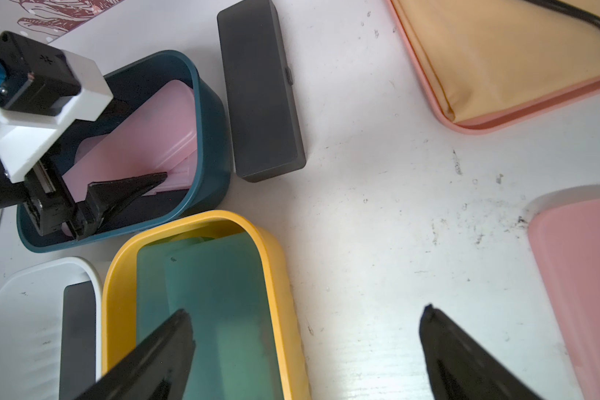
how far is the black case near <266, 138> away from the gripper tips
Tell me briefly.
18.0 centimetres, roughly.

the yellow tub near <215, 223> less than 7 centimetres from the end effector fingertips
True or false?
False.

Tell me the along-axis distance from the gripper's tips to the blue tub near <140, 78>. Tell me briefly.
It's 23.3 centimetres.

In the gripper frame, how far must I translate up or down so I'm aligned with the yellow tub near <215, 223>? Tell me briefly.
You'd move 3.7 centimetres down.

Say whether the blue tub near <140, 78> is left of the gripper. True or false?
True.

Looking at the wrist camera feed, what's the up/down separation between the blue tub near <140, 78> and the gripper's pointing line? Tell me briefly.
Looks like 6.0 centimetres up.

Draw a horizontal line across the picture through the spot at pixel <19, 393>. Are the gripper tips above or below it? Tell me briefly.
The gripper tips appear above the spot at pixel <19, 393> in the picture.

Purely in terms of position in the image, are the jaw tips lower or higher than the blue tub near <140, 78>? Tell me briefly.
In the image, the jaw tips appear lower than the blue tub near <140, 78>.

